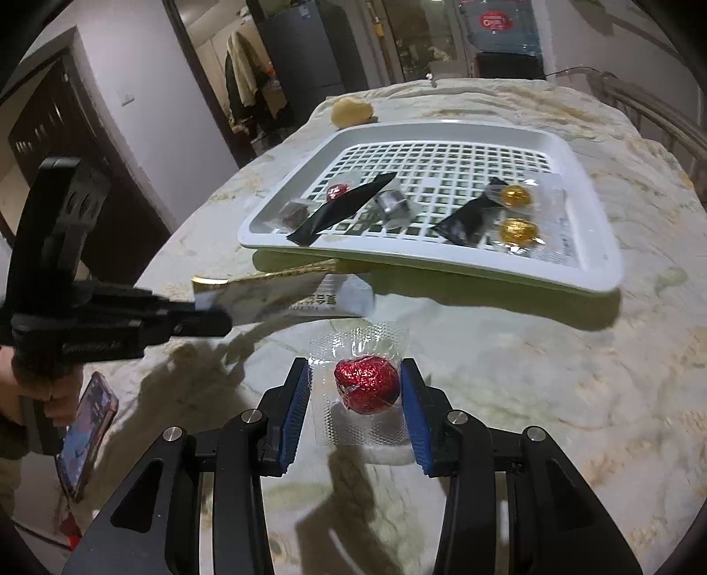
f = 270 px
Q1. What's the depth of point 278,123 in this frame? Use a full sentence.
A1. The z-distance from the camera to point 278,123 is 113.9 in.

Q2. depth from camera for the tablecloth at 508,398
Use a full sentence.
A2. The distance from the camera to the tablecloth at 508,398 comes out to 4.6 in.

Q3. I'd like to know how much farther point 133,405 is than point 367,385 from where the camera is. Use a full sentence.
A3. The distance from the camera to point 133,405 minus the distance to point 367,385 comes out to 2.8 in.

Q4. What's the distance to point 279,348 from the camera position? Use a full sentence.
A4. The estimated depth of point 279,348 from the camera is 7.0 in.

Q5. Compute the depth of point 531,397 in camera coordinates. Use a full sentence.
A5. The distance between the lens and point 531,397 is 4.5 in.

